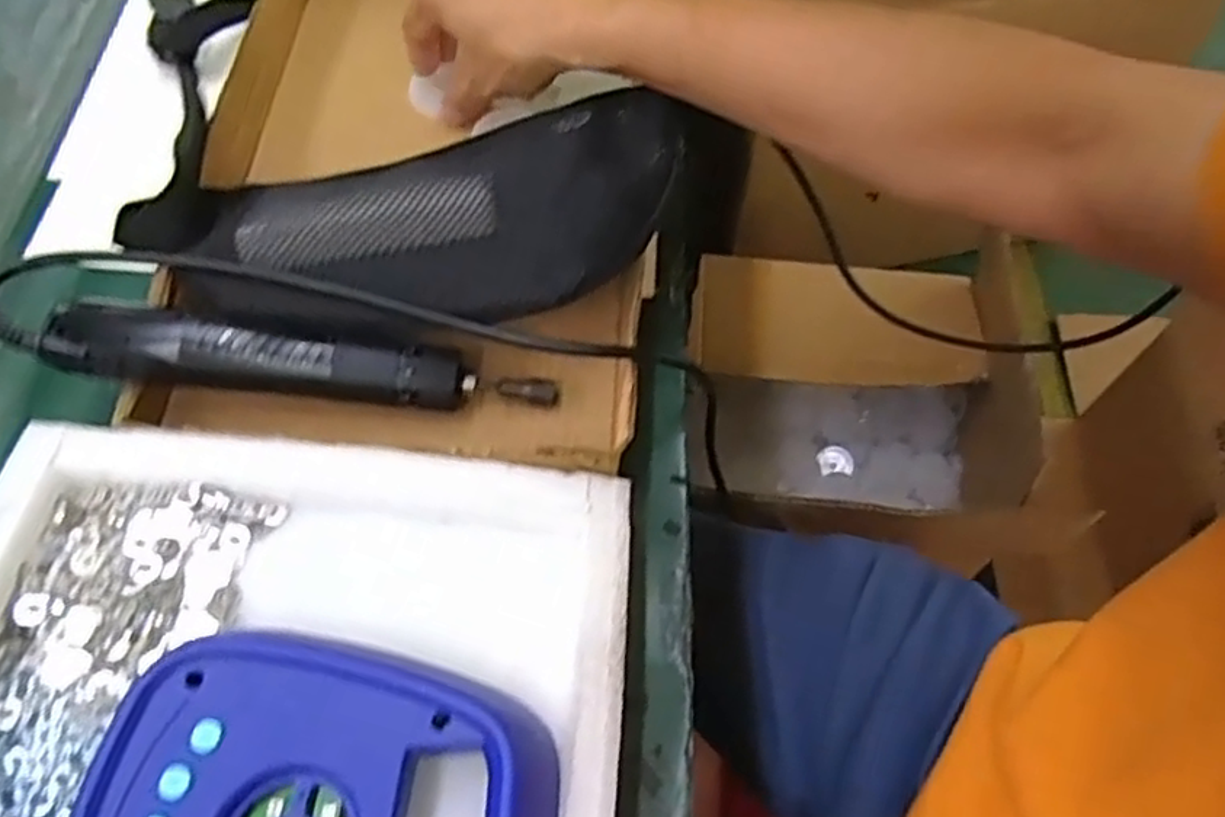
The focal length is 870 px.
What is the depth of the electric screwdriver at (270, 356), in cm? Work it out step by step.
Edge pixels: (42, 331), (557, 397)
Real span parallel to the image plane ≈ 26.8 cm
Apparent span = √((557 − 42)² + (397 − 331)²) = 519 px
Depth = focal length × real span / apparent span = 870 × 26.8 / 519 = 44.9 cm
